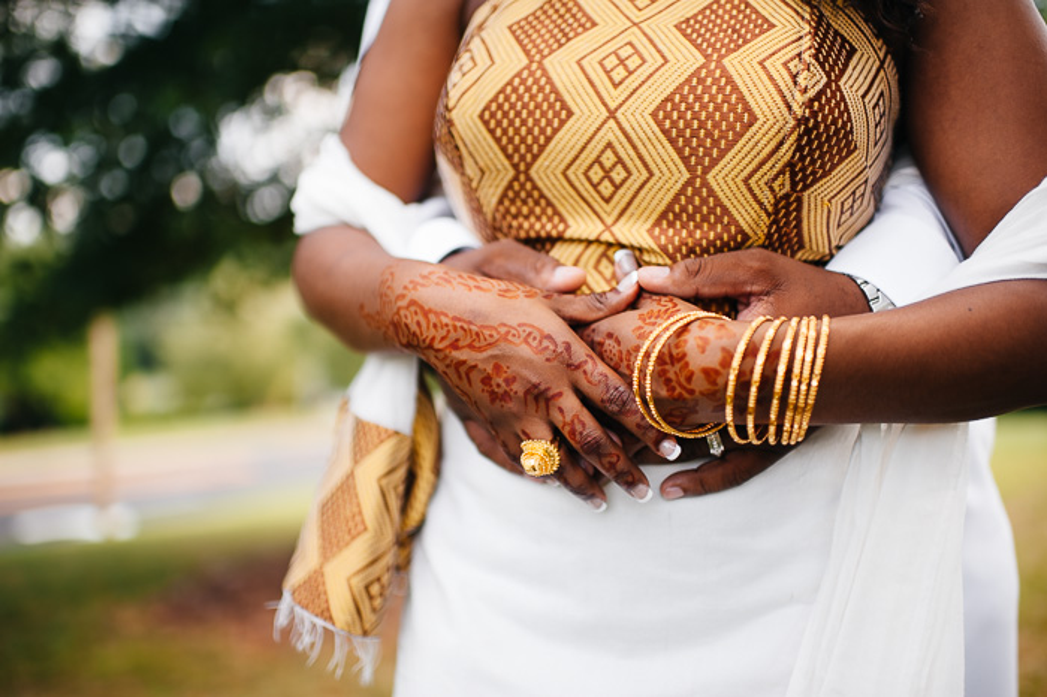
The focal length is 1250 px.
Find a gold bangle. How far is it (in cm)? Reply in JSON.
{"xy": [735, 379], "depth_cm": 74.8}
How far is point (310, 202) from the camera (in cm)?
98.5
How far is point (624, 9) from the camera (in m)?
0.841
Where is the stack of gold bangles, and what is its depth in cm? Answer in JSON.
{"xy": [799, 385], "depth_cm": 74.9}
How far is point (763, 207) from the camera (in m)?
0.819
